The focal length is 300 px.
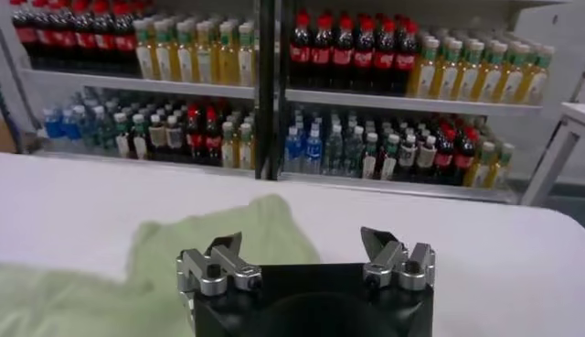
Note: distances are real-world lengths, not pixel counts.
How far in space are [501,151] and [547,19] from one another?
48.0cm

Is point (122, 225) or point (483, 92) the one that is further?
point (483, 92)

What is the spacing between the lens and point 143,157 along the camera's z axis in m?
1.23

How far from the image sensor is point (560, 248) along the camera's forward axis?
1.138 ft

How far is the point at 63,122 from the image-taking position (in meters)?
1.19

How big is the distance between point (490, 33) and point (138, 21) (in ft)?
4.39

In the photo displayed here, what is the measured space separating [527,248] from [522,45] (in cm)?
96.8

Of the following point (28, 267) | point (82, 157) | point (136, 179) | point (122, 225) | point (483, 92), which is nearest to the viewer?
point (28, 267)

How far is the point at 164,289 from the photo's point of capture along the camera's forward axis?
268 millimetres

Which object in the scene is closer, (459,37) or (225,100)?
(459,37)

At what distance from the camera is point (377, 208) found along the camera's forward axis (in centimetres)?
39.1

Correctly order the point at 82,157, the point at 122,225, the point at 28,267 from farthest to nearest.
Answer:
1. the point at 82,157
2. the point at 122,225
3. the point at 28,267

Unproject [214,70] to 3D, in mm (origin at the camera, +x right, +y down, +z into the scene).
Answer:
(-293, -364, 1090)

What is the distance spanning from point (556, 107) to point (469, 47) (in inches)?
13.50

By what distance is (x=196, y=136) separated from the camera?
118.9 cm

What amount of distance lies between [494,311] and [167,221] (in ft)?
1.11

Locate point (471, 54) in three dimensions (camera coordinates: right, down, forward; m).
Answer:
(0.583, -0.390, 0.999)

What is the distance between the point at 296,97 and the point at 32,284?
2.994ft

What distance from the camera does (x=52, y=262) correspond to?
11.24 inches

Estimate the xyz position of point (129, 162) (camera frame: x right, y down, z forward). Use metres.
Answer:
(-0.656, -0.038, 1.188)

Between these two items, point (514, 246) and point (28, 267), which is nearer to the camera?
point (28, 267)

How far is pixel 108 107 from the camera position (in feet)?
4.05

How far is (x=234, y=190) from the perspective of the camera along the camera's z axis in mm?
406
